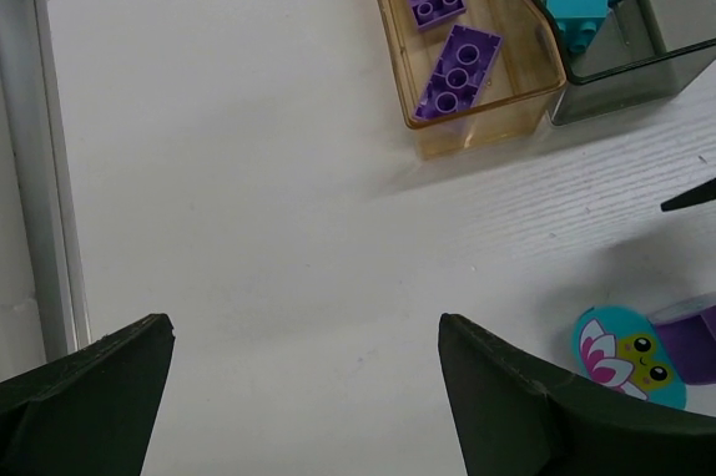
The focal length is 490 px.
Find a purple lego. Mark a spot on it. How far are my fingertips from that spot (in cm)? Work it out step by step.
Where the fingertips would meet: pixel (301, 324), depth: about 14.9 cm
Purple lego: pixel (459, 76), depth: about 29.5 cm
Ahead = object depth - fingertip depth = 29.5 - 14.9 = 14.6 cm
Right of the fingertips: about 9.1 cm
Down from the fingertips: about -13.5 cm
Distance = sqrt(ahead^2 + right^2 + down^2) = sqrt(14.6^2 + 9.1^2 + (-13.5)^2) = 21.9 cm
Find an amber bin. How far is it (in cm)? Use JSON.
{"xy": [525, 77], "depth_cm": 29.1}
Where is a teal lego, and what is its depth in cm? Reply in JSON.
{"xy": [579, 8], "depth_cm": 26.6}
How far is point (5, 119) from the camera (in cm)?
48.1
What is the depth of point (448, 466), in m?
0.289
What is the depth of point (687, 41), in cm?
28.2
